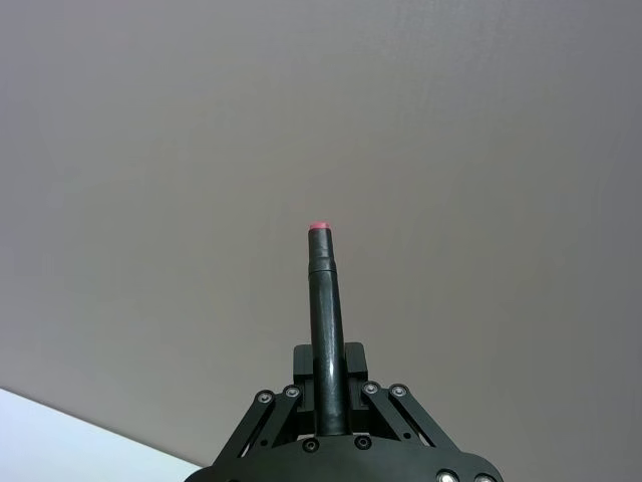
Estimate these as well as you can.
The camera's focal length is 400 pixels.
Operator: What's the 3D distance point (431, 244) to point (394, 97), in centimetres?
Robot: 9.7 centimetres
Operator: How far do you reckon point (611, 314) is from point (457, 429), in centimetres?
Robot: 12.5 centimetres
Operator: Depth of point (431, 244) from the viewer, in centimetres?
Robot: 25.9 centimetres
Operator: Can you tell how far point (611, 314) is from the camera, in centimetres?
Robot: 23.8 centimetres
